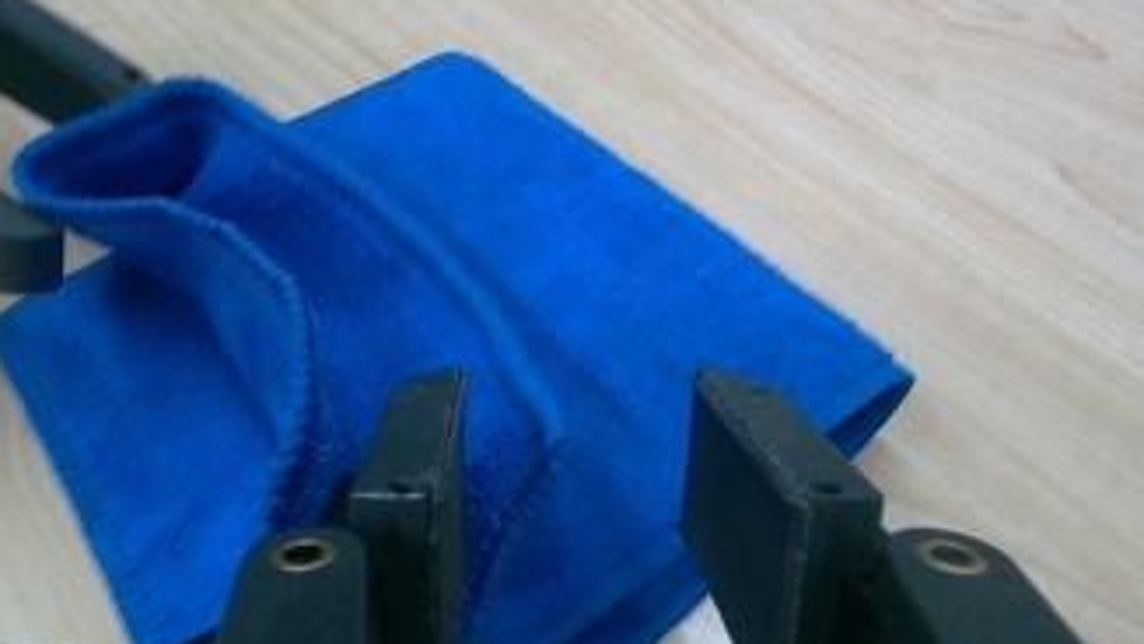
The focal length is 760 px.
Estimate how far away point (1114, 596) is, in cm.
13.8
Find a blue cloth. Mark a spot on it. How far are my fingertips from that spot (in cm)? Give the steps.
Where the fingertips would meet: at (572, 425), depth ≈ 11.2 cm
Blue cloth: at (407, 232), depth ≈ 13.3 cm
Ahead = object depth − fingertip depth = 13.3 − 11.2 = 2.1 cm
Right of the fingertips ≈ -2.7 cm
Down from the fingertips ≈ -3.2 cm
Distance = √(ahead² + right² + down²) = √(2.1² + (-2.7)² + (-3.2)²) = 4.7 cm
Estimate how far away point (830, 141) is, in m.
0.208
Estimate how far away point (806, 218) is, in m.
0.194
